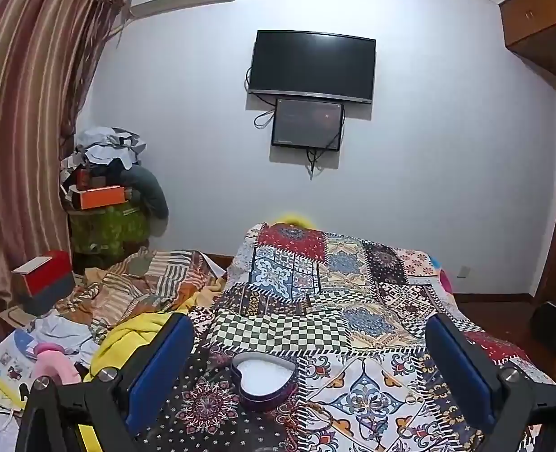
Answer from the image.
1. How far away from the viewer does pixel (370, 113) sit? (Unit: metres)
The depth is 1.515 metres.
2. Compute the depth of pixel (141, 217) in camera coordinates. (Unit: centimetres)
Roughly 169.6 centimetres.
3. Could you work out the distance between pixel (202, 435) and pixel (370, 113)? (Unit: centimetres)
Looks like 169.9 centimetres.
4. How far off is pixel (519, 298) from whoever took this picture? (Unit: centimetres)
About 163.9 centimetres.
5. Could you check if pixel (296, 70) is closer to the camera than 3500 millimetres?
Yep.
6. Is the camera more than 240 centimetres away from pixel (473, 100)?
Nope.
